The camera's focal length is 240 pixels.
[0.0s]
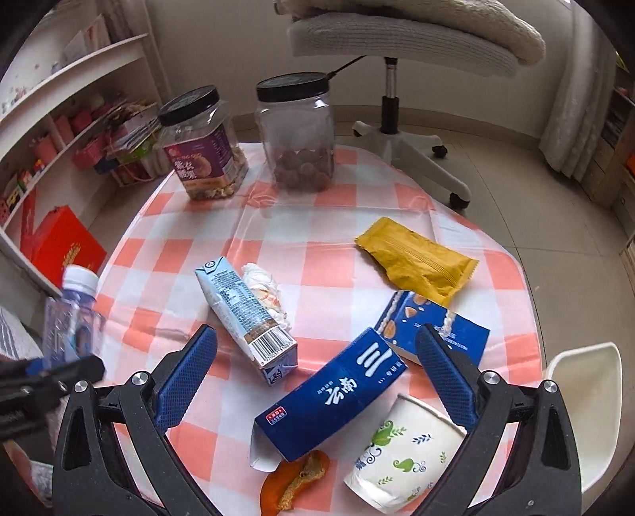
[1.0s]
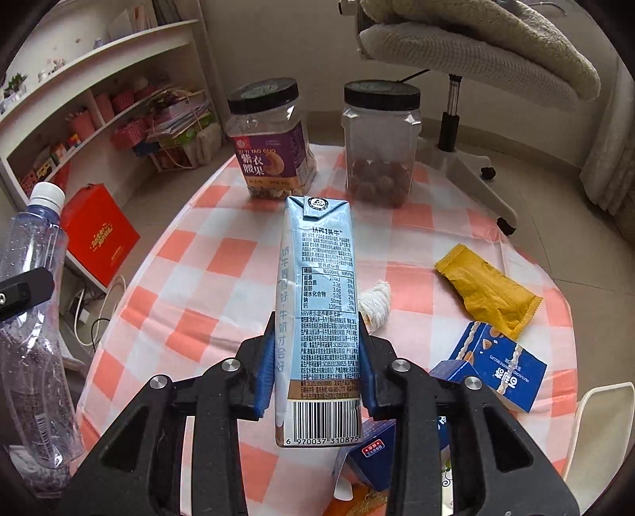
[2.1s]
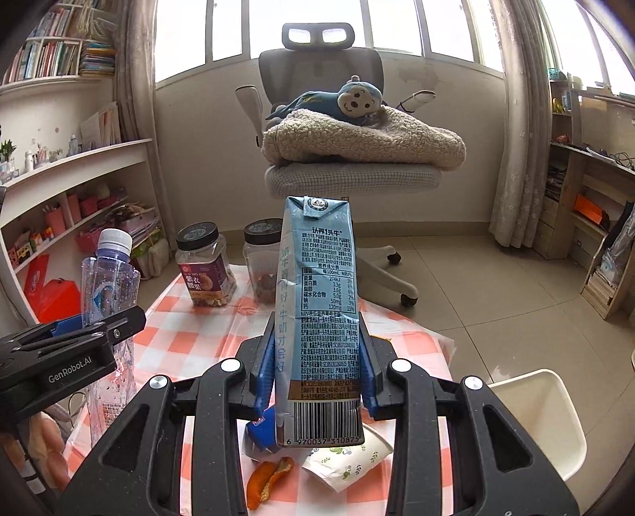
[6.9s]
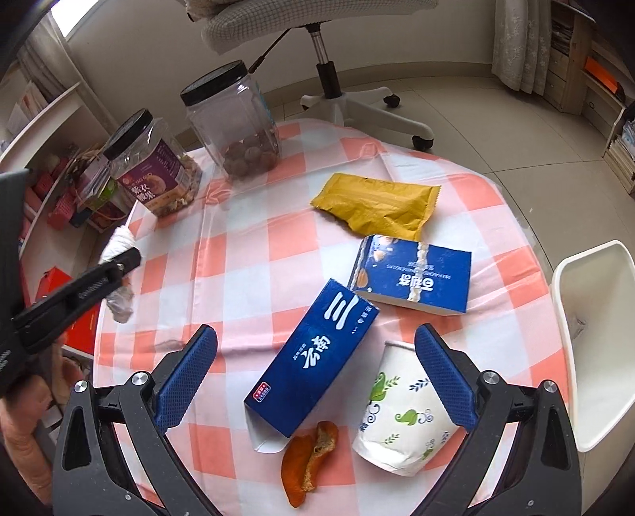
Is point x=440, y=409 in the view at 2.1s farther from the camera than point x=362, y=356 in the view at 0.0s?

no

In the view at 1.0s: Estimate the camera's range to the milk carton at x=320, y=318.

97 mm

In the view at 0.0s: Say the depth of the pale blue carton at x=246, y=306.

185 mm

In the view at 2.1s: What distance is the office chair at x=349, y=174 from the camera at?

510 mm

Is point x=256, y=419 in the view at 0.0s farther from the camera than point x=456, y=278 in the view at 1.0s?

no

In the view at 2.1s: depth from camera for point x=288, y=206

119 mm

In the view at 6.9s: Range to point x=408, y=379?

129 mm

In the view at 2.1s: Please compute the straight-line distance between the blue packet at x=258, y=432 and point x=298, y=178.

466 mm

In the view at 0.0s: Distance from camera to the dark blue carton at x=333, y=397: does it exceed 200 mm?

no

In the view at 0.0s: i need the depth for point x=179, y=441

161 mm

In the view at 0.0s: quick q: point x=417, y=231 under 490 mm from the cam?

yes

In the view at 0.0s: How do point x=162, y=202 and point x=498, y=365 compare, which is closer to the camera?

point x=498, y=365

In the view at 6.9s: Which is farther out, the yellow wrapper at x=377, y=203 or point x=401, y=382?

the yellow wrapper at x=377, y=203

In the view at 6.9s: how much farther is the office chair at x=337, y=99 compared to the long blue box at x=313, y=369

450 mm

